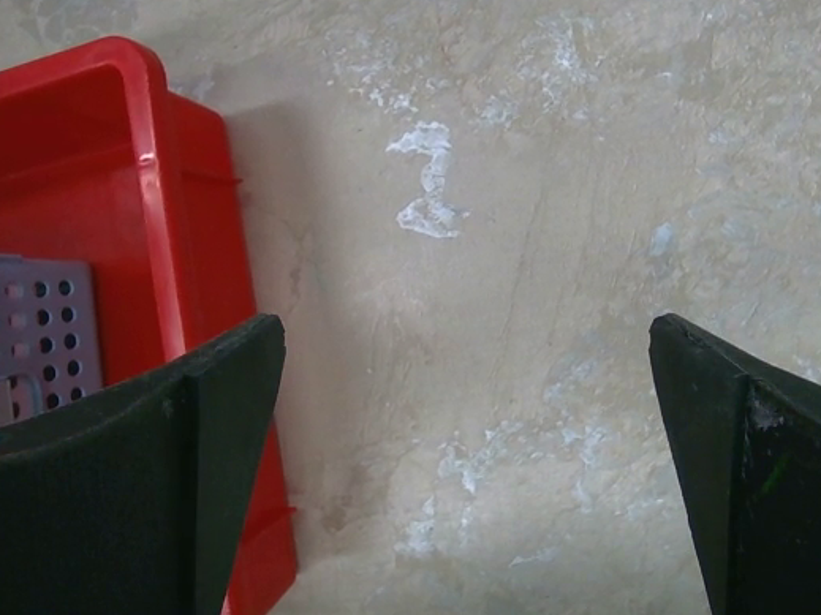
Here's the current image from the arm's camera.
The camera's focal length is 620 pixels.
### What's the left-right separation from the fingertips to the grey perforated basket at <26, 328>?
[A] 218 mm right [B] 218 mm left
[B] 218 mm left

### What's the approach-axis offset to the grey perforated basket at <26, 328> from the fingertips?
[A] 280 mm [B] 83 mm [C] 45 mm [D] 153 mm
[B] 83 mm

